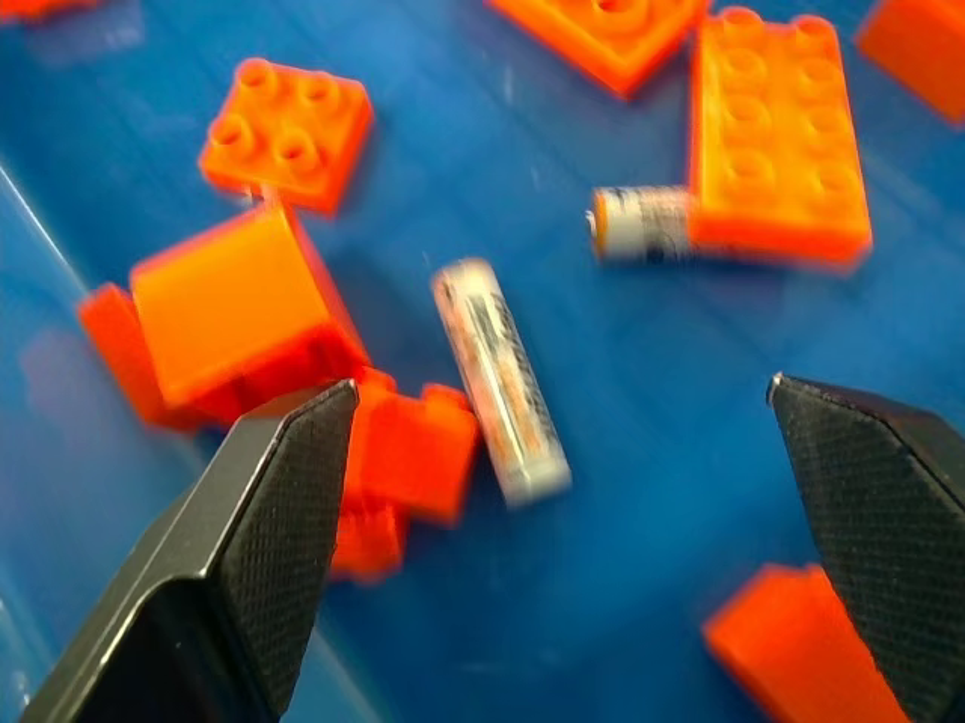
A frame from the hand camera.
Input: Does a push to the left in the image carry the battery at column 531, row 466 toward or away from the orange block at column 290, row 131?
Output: toward
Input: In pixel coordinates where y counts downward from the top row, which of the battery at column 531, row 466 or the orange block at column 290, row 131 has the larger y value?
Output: the battery
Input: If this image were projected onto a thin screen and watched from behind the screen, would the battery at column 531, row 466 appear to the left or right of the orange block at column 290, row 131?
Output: left
